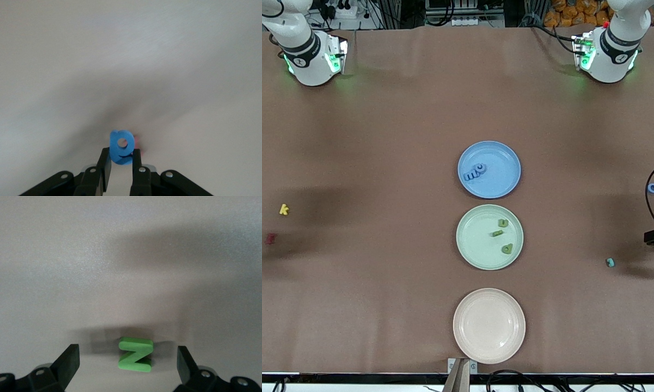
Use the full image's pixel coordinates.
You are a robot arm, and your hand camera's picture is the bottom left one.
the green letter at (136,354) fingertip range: 1.8 centimeters.
